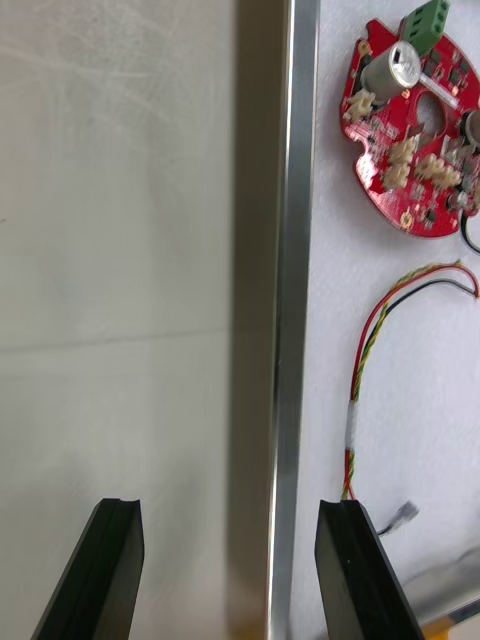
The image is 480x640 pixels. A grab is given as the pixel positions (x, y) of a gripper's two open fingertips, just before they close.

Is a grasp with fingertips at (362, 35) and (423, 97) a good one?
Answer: Yes

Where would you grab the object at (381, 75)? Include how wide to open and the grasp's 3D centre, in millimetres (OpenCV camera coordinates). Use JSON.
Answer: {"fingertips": [[377, 20], [406, 118]], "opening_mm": 41, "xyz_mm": [70, -108, 170]}

